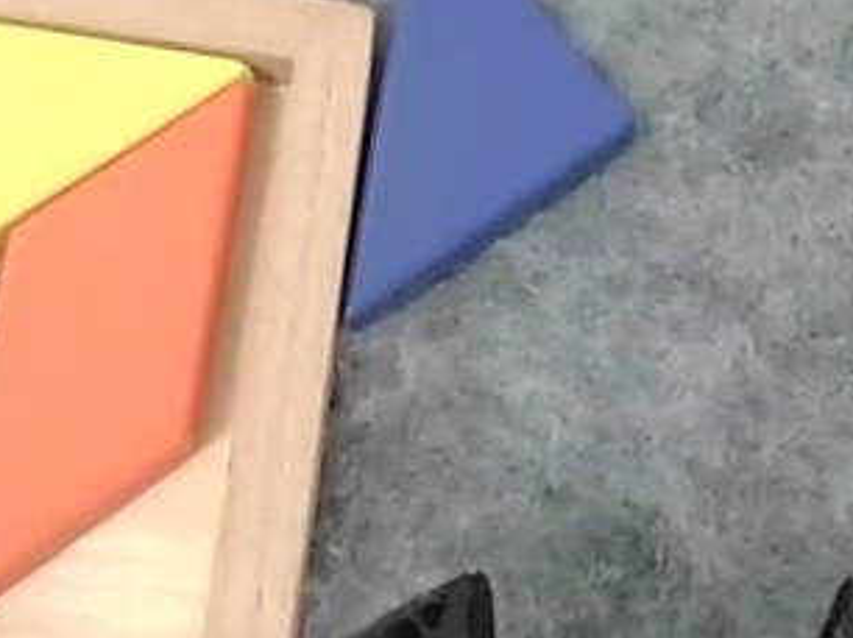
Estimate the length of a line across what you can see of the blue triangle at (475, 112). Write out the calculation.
Real span ≈ 3.5 cm
Edge pixels: (375, 96), (631, 139)
Apparent span = √((631 - 375)² + (139 - 96)²) = 260 px
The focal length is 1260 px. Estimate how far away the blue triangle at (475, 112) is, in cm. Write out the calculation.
Distance = focal length × real span / apparent span = 1260 × 3.5 / 260 = 17.0 cm
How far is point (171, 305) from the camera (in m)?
0.157
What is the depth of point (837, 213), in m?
0.181
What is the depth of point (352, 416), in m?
0.166
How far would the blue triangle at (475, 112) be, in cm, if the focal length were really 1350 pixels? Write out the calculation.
Distance = focal length × real span / apparent span = 1350 × 3.5 / 260 = 18.2 cm
